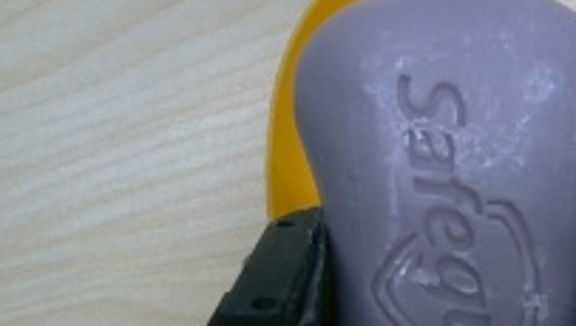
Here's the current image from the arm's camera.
When you look at this photo, can you tell me which of the two, the surface at column 78, row 287 or the surface at column 560, row 256, is positioned farther away from the camera that took it? Return JSON.

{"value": "surface at column 78, row 287"}

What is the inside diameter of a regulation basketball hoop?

A regulation basketball hoop is 18 inches (about 46 cm) across on the inside.

Find the distance between the surface at column 151, row 109 and the camera. Measure in meters. Round it. Return JSON.

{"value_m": 0.22}

how far away is the surface at column 330, row 259 from the camera in this shot
Measure in meters. Round it. Return JSON.

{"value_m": 0.09}

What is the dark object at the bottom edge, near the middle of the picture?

It is a black gripper finger.

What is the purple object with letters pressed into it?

a bar of soap

Taking the purple soap bar at column 458, row 239 as the reference, how far behind it is the surface at column 89, row 279 in depth? Measure in meters. Round it. Return JSON.

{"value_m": 0.15}

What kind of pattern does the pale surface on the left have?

wood grain

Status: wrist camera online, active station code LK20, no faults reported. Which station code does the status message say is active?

LK20

